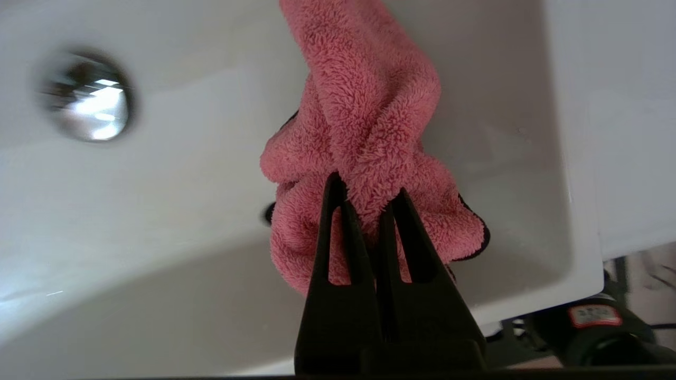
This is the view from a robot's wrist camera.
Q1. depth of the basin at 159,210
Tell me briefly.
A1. Approximately 312 mm.

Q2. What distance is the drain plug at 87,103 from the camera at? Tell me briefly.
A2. Around 282 mm.

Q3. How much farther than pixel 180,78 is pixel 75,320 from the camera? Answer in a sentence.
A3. My estimate is 64 mm.

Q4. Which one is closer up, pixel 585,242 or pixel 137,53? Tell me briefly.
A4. Pixel 585,242, I think.

